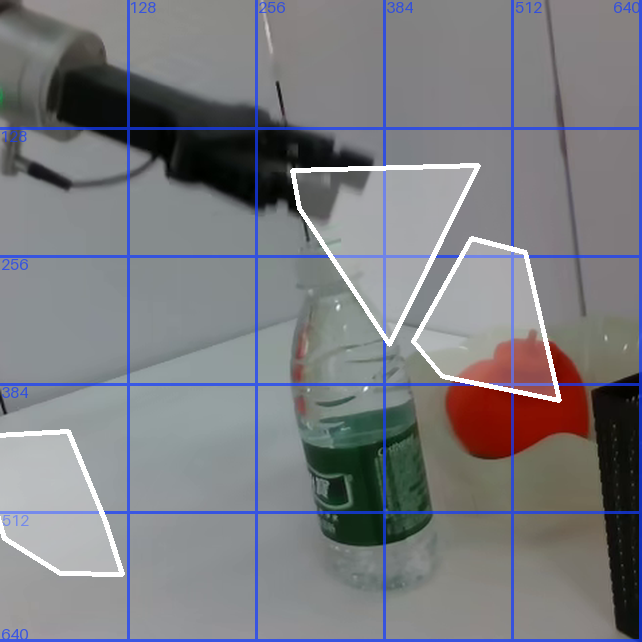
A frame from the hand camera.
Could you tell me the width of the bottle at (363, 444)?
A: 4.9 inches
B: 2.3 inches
B: 2.3 inches
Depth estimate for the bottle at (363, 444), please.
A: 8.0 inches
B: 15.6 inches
B: 15.6 inches
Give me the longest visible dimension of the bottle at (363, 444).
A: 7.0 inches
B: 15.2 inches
A: 7.0 inches
